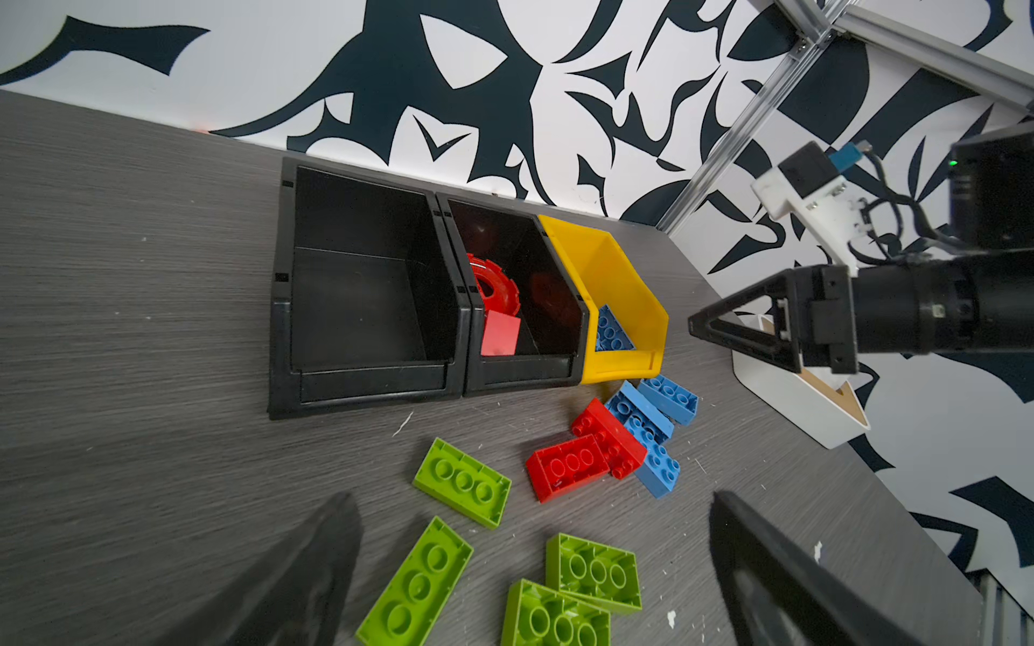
Splitting the image with a vertical line between the green lego seen at (400, 620) and the studs-up blue brick seen at (637, 413), is the studs-up blue brick seen at (637, 413) in the right or left part?
Answer:
Right.
If your eyes travel up the frame, which of the studs-up blue brick seen at (637, 413) or the green lego seen at (400, 620) is the final one they meet?
Answer:
The studs-up blue brick.
Suppose the studs-up blue brick seen at (637, 413) was accidentally set down in the green lego seen at (400, 620)'s spot. To return it, should it go left or right in this view?
Answer:
Right.
